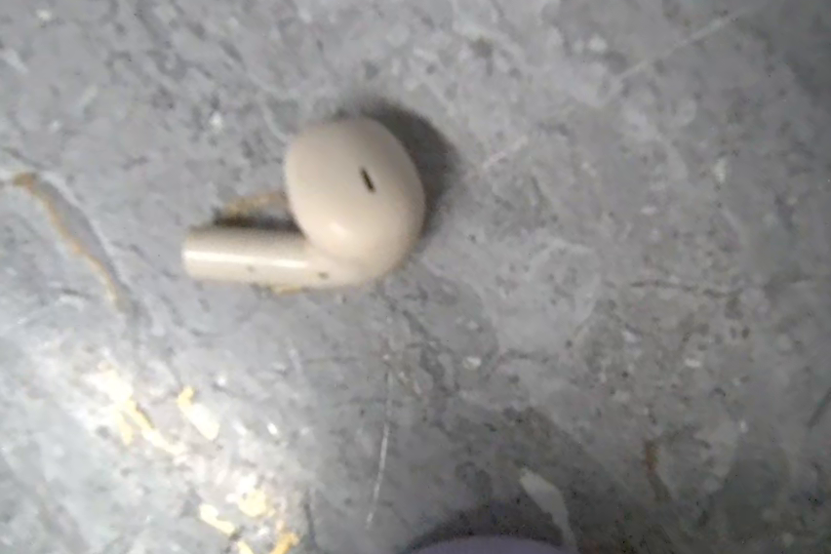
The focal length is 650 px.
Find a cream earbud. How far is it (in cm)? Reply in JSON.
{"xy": [355, 191], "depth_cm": 7.2}
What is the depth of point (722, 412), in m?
0.09
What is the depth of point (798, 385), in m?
0.09
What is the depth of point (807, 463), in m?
0.09
